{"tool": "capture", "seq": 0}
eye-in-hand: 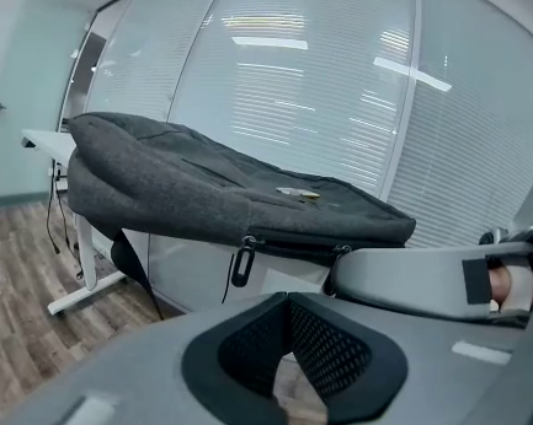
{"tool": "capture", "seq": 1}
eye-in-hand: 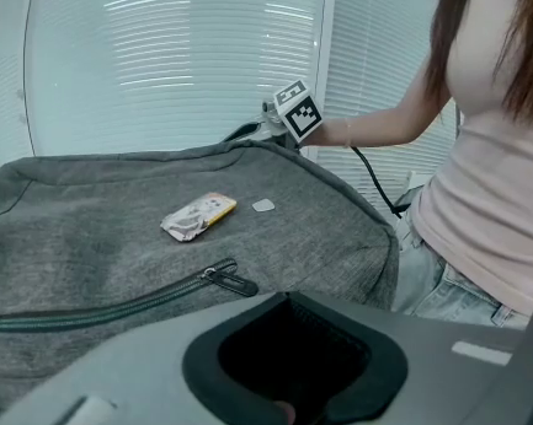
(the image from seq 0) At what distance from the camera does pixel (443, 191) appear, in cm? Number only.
58.1
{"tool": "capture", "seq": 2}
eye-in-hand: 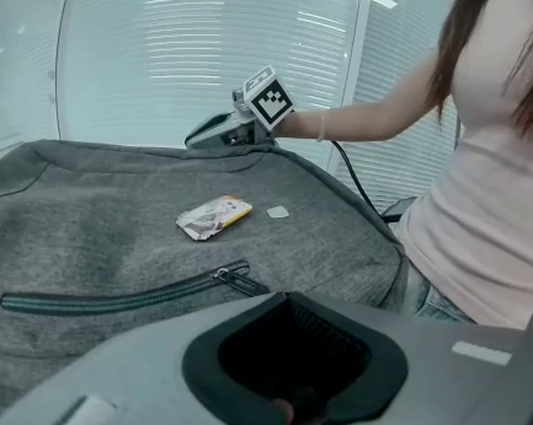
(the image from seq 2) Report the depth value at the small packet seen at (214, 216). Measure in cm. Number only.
17.1
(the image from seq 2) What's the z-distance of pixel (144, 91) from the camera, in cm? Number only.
48.4
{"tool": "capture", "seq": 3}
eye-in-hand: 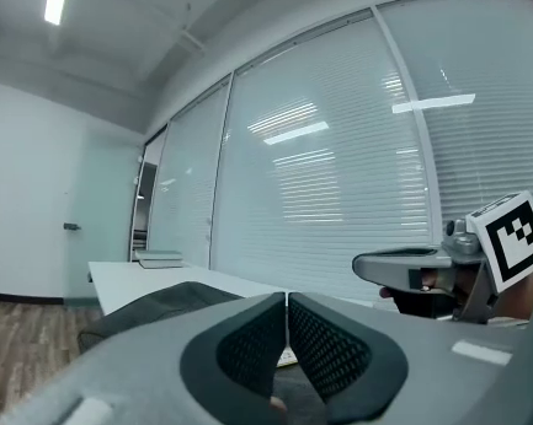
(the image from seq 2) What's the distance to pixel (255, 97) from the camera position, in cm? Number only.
24.4
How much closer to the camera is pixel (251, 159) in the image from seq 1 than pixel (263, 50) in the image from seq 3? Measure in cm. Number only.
83.1
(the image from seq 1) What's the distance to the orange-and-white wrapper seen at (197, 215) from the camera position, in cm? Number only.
16.7
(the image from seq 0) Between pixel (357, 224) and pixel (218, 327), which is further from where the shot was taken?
pixel (357, 224)
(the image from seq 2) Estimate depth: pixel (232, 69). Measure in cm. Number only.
47.3
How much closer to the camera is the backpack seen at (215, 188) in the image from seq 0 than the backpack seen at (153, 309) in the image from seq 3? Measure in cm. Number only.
16.9
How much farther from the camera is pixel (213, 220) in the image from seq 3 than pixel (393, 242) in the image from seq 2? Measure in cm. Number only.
98.7
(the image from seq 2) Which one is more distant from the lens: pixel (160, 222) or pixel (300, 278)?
pixel (160, 222)
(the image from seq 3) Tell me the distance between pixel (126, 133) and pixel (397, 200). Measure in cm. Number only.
341.0
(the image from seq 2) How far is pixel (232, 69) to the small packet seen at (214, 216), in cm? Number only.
53.2
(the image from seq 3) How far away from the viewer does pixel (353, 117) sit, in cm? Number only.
67.8
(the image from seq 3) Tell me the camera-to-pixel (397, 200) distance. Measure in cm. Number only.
55.0
